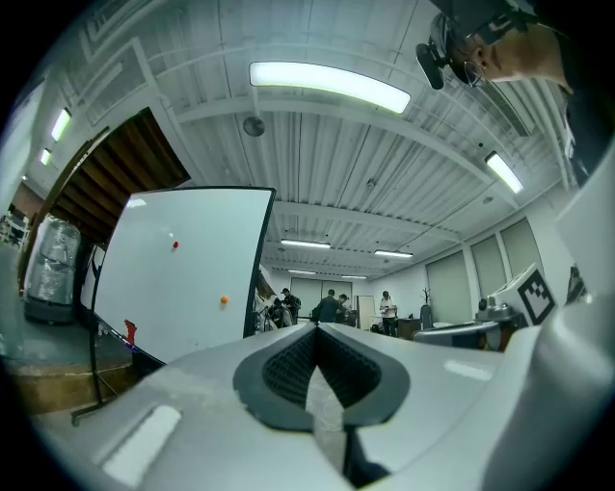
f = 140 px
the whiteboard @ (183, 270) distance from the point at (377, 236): 3.53m
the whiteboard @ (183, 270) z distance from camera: 0.50m
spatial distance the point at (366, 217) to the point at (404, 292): 3.24m
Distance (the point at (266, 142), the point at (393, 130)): 1.38m
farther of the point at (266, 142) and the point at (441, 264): The point at (441, 264)
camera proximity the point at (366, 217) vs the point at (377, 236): The point at (366, 217)
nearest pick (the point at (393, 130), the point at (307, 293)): The point at (393, 130)
